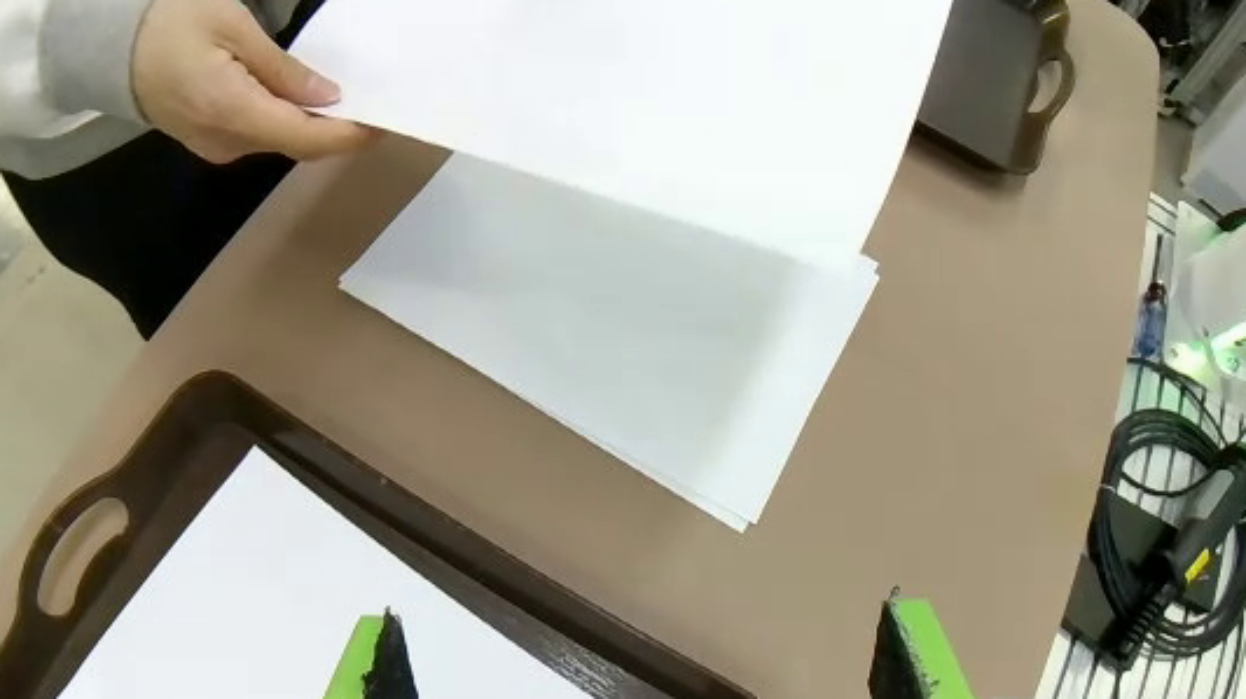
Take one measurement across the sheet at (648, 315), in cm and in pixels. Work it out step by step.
True size ≈ 29.3 cm
Opposite edges: (416, 199), (815, 399)
Apparent size = √((815 − 416)² + (399 − 199)²) = 446 px
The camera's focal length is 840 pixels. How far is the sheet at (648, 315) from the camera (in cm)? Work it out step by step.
Distance = focal length × true size ÷ apparent size = 840 × 29.3 ÷ 446 = 55.2 cm
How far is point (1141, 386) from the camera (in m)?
0.732
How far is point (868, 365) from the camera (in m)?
0.536
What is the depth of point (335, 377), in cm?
49.2
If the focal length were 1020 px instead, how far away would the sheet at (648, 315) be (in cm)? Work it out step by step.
Distance = focal length × true size ÷ apparent size = 1020 × 29.3 ÷ 446 = 67.0 cm
